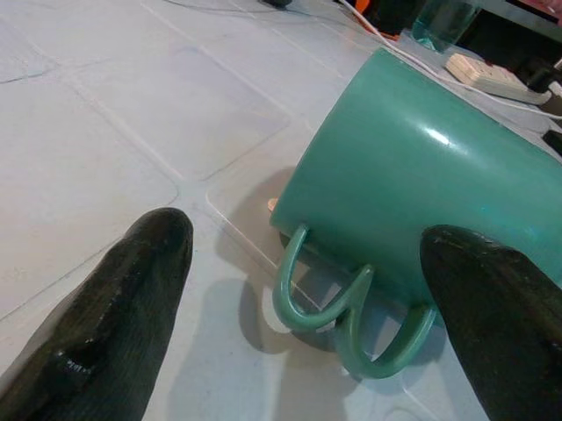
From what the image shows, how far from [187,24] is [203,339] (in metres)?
0.272

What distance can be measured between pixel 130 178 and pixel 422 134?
12.4 cm

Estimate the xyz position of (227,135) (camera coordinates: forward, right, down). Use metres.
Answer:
(0.206, -0.032, -0.044)

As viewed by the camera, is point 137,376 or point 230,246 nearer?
point 137,376

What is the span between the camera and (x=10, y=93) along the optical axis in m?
0.170

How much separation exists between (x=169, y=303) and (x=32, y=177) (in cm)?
10.3

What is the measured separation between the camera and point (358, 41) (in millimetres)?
433

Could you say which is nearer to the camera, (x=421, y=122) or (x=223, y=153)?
(x=421, y=122)

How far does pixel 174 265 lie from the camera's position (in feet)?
0.276

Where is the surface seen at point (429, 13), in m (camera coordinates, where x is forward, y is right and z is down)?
(0.526, 0.224, -0.301)

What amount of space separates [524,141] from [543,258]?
0.043 metres

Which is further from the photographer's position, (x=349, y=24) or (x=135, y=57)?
(x=349, y=24)

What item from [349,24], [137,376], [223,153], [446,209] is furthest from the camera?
[349,24]

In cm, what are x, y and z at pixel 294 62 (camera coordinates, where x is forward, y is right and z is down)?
(31.8, 1.1, -13.5)

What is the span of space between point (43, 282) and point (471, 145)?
0.147 metres

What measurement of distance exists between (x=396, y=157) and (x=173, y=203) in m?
0.098

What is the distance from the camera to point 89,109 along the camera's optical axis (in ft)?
0.596

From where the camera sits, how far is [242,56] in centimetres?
28.7

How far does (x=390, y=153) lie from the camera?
109mm

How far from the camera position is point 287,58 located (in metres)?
0.319

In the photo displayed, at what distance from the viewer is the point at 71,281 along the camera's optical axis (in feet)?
0.389

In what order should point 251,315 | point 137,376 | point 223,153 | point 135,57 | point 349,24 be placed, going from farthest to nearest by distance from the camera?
point 349,24, point 135,57, point 223,153, point 251,315, point 137,376

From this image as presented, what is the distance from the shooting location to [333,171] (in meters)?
0.112
